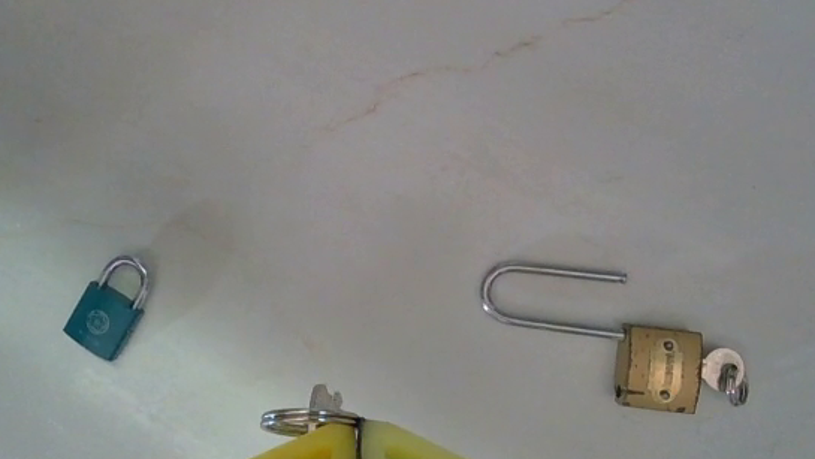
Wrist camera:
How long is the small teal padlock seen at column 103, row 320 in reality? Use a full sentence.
The estimate for the length of the small teal padlock seen at column 103, row 320 is 4.1 cm.
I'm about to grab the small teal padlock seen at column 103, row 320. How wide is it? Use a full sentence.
The breadth of the small teal padlock seen at column 103, row 320 is about 2.4 cm.
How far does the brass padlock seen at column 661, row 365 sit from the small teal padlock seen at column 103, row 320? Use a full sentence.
The brass padlock seen at column 661, row 365 lies at a distance from the small teal padlock seen at column 103, row 320 of about 21.4 cm.
